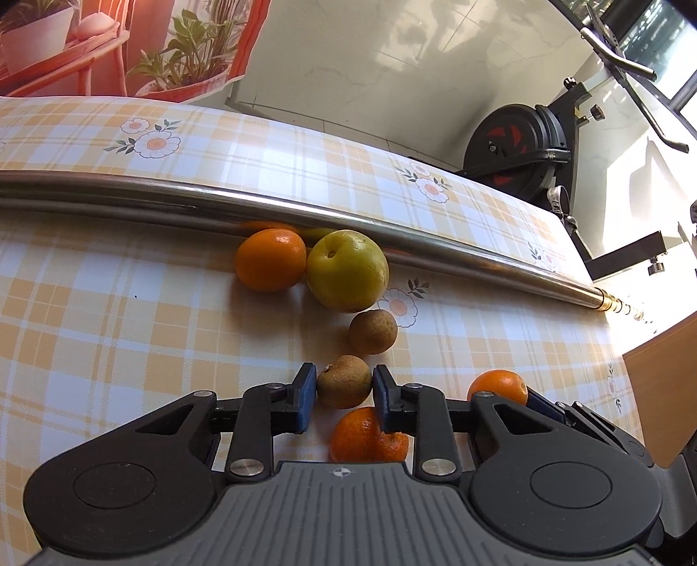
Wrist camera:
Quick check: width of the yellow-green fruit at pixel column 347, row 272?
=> Roughly 0.045 m.
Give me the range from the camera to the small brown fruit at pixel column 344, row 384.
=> Roughly 0.142 m.
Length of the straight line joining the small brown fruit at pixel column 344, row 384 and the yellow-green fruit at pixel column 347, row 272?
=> Roughly 0.058 m.
